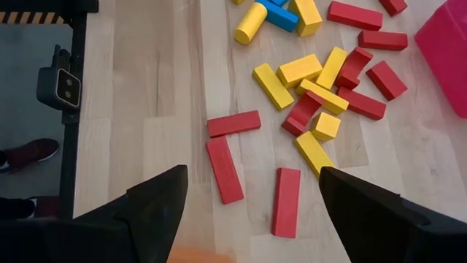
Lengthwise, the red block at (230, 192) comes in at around 0.088 m.
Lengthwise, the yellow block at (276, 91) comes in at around 0.075 m.
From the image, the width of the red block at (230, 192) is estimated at 0.030 m.
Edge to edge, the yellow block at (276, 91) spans 0.028 m.
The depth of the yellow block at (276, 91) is 0.353 m.
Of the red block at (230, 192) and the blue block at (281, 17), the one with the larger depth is the blue block.
